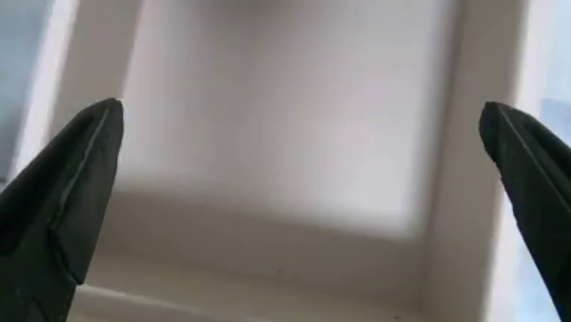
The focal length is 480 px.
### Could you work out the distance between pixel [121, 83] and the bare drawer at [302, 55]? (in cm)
18.1cm

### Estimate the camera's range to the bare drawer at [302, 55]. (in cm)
47.5cm

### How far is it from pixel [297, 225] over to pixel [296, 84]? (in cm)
14.0cm

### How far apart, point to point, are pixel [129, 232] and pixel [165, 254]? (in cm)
4.2cm

